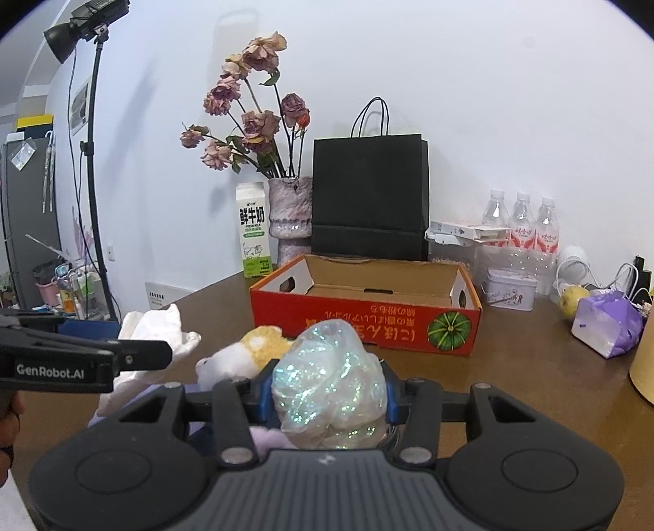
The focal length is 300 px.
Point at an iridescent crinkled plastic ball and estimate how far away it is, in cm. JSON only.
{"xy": [332, 388], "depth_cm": 10.2}
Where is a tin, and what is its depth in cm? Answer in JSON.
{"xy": [511, 288], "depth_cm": 50.5}
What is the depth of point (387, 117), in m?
0.62
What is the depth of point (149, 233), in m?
1.15
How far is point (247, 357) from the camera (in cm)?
31.3
